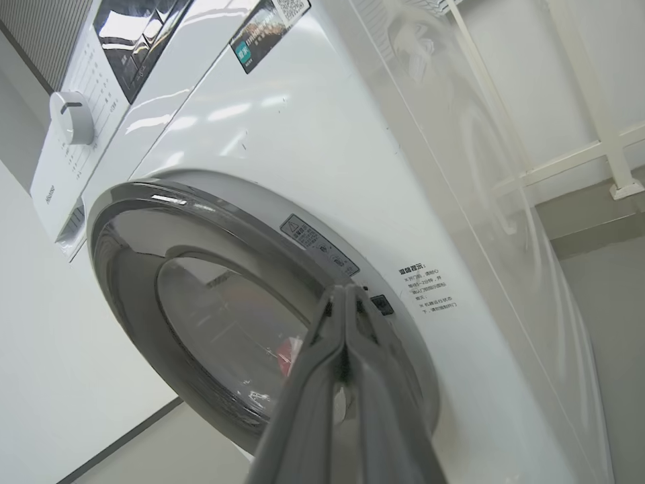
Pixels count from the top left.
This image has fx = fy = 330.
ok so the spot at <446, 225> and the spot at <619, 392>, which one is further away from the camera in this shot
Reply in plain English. Of the spot at <446, 225> and the spot at <619, 392>, the more remote from the camera is the spot at <619, 392>.
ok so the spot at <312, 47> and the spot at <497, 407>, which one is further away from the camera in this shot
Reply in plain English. Of the spot at <312, 47> and the spot at <497, 407>, the more remote from the camera is the spot at <497, 407>.
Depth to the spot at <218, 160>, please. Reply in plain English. Looking through the camera, the spot at <218, 160> is about 290 millimetres away.
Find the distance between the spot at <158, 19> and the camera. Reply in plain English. The image puts the spot at <158, 19> at a depth of 256 millimetres.
